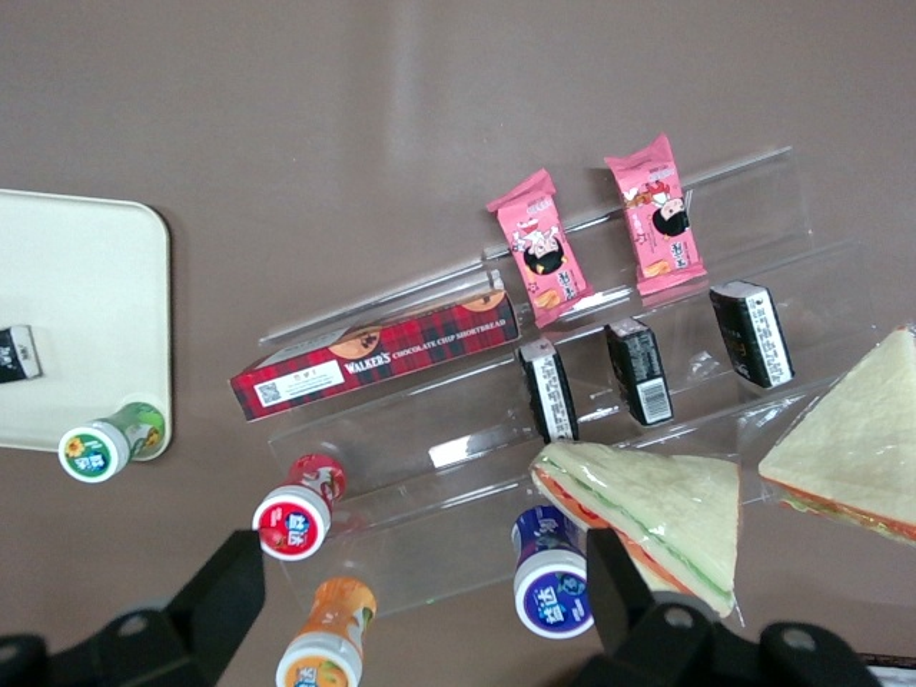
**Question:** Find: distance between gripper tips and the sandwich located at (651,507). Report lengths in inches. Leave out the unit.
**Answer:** 9.5

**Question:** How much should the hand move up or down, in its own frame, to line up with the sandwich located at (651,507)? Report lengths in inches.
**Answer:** down: 3.0

